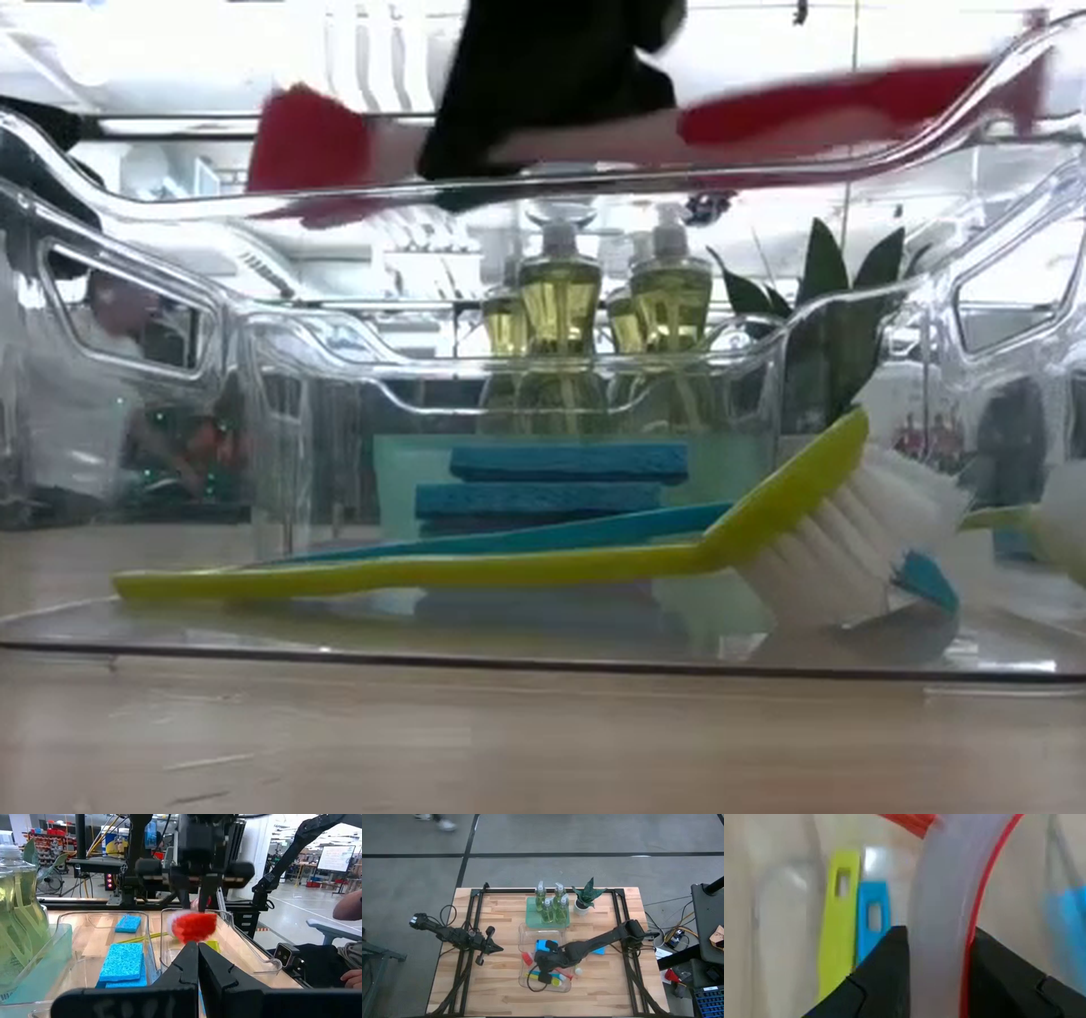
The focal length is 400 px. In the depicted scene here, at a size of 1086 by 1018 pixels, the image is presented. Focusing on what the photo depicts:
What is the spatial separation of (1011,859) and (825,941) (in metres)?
0.12

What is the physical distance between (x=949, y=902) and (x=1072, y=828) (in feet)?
0.63

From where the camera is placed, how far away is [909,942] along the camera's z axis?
0.10 m

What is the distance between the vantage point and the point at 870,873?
25.4cm

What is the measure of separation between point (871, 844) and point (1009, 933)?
0.336 feet

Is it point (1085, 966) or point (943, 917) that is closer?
point (943, 917)

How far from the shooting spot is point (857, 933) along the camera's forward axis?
243 mm

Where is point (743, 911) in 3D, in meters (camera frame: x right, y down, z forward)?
(-0.101, -0.003, 0.253)

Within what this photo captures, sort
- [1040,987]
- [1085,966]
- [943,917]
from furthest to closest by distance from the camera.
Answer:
[1085,966] > [943,917] > [1040,987]

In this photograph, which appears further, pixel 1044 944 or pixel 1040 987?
pixel 1044 944

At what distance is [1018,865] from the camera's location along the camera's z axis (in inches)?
9.85

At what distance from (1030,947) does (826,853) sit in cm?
13.9

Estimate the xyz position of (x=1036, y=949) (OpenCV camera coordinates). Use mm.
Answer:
(78, 19, 241)

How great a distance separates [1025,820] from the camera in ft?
0.84

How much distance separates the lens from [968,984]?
0.307 feet

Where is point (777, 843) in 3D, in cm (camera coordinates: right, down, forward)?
(-8.2, -4.7, 25.8)

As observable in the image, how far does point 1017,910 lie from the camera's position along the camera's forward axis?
24.6 cm

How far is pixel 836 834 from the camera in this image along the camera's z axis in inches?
10.21

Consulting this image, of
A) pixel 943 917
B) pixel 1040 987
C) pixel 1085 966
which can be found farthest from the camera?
pixel 1085 966

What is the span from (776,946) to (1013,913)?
0.477ft

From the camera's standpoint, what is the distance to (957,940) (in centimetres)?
9.7

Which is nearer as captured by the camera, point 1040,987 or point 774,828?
point 1040,987

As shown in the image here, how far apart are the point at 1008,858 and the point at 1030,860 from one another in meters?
0.01
